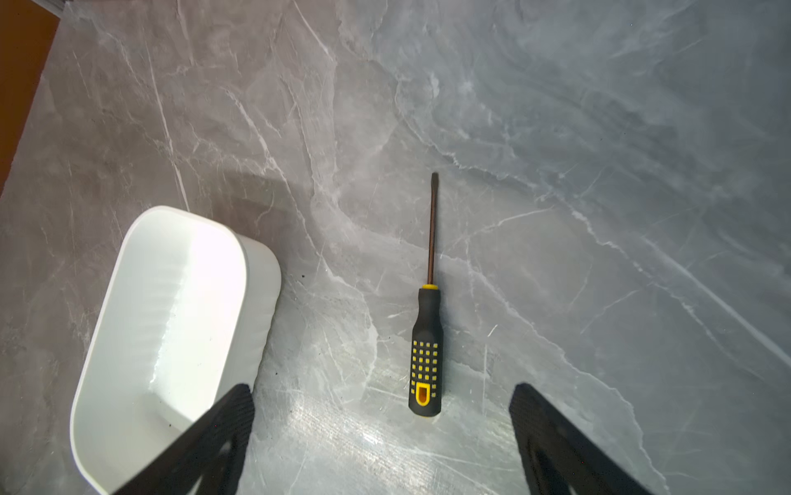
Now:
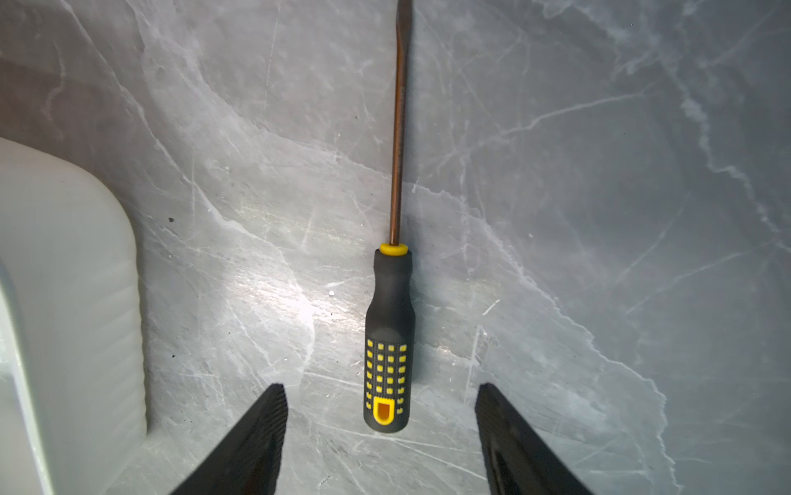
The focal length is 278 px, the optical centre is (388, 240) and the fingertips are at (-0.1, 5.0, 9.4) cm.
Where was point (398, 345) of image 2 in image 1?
[432, 343]
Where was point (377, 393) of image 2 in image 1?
[418, 379]
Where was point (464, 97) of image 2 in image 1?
[464, 212]
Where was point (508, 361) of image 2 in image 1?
[510, 373]
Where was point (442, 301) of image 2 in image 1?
[460, 326]
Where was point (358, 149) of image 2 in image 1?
[411, 236]
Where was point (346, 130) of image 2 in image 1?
[405, 228]
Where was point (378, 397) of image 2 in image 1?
[419, 382]
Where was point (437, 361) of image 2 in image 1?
[460, 375]
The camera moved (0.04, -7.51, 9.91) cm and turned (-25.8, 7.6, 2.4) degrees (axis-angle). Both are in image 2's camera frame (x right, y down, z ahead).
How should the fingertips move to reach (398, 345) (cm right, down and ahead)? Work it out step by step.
Match in image 1: (432, 343)
Lens distortion: small
Without the rotation = (432, 343) rotated by (25.8, -7.6, -2.4) degrees = (394, 212)
Disparity in y = 212 - 345 = -133 px
Pixels from centre = 212 - 240 = -28 px
Depth = (focal length * move down - pixels from centre * move ahead) / disparity = (278 * (-7.51) - (-28) * 9.91) / (-133) = (-2087.78 - (-277.48)) / (-133) = -1810.3 / (-133) = 13.6 cm
Right of the camera: about 0.5 cm
Down from the camera: about 4.8 cm
From the fingertips = (right, down, depth) - fingertips = (0.5, 4.8, 13.6) - (-0.1, 5.0, 9.4) = (0.6, -0.2, 4.2) cm
Would the fingertips close on that exact spot? no
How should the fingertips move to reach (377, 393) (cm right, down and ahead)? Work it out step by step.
Match in image 1: (418, 379)
Lens distortion: small
Without the rotation = (418, 379) rotated by (25.8, -7.6, -2.4) degrees = (382, 243)
Disparity in y = 243 - 393 = -150 px
Pixels from centre = 243 - 240 = 3 px
Depth = (focal length * move down - pixels from centre * move ahead) / disparity = (278 * (-7.51) - 3 * 9.91) / (-150) = (-2087.78 - 29.73) / (-150) = -2117.51 / (-150) = 14.1 cm
Right of the camera: about -0.6 cm
Down from the camera: about 7.3 cm
From the fingertips = (right, down, depth) - fingertips = (-0.6, 7.3, 14.1) - (-0.1, 5.0, 9.4) = (-0.5, 2.3, 4.7) cm
Would the fingertips close on that exact spot? no
